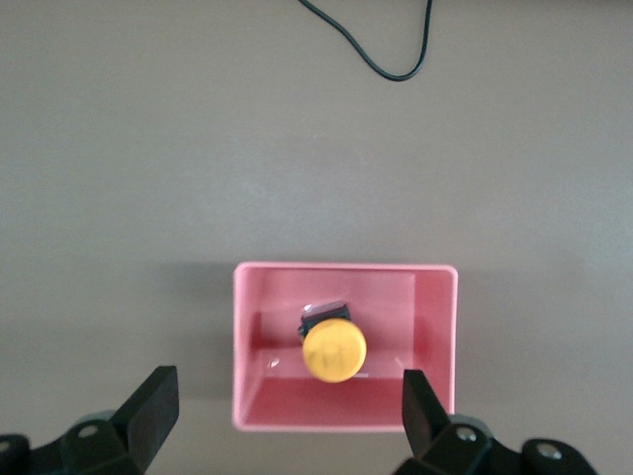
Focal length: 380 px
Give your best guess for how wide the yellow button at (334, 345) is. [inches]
I'd put it at 1.5 inches.
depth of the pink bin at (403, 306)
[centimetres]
That's 31.7 centimetres.
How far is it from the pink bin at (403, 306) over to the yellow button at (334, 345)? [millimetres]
About 102 millimetres, straight-line.
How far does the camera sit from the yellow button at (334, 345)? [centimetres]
Somewhere near 23.5 centimetres.
